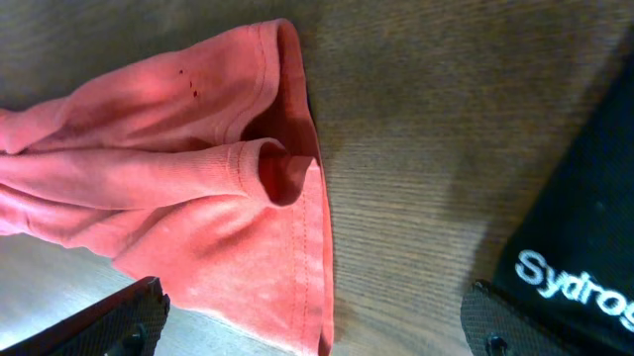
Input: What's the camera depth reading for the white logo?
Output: ~9.6 cm
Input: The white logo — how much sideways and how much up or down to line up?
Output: 8.0 cm right, then 0.0 cm up
